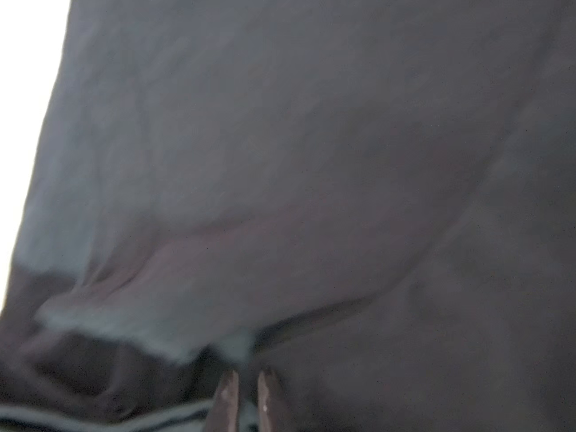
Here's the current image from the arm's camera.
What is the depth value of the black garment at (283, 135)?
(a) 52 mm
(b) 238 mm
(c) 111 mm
c
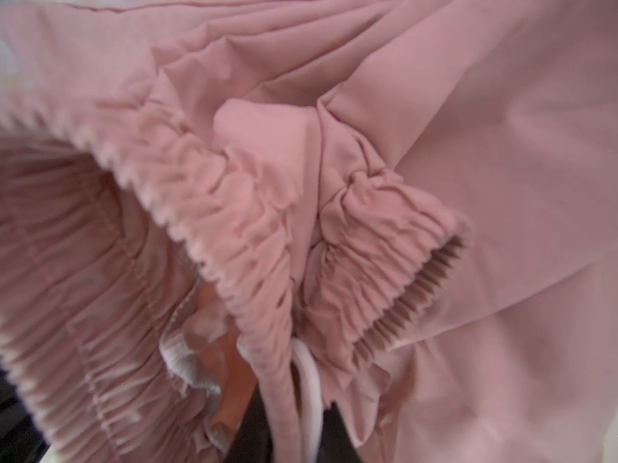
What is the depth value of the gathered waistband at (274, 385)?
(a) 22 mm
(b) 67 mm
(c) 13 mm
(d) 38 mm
b
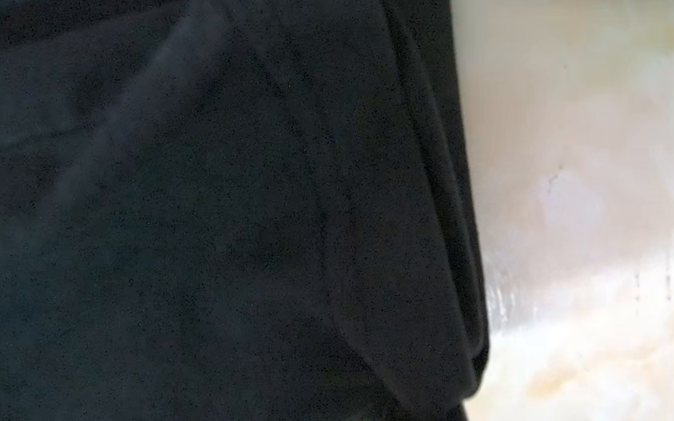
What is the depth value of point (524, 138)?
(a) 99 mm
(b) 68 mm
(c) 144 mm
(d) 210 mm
a
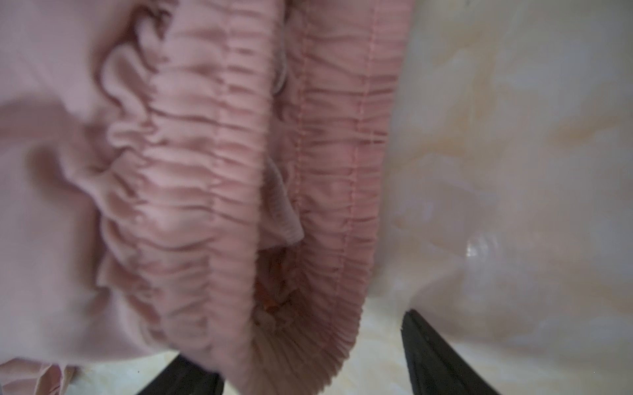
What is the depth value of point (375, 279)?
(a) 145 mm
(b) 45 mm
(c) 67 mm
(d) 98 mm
d
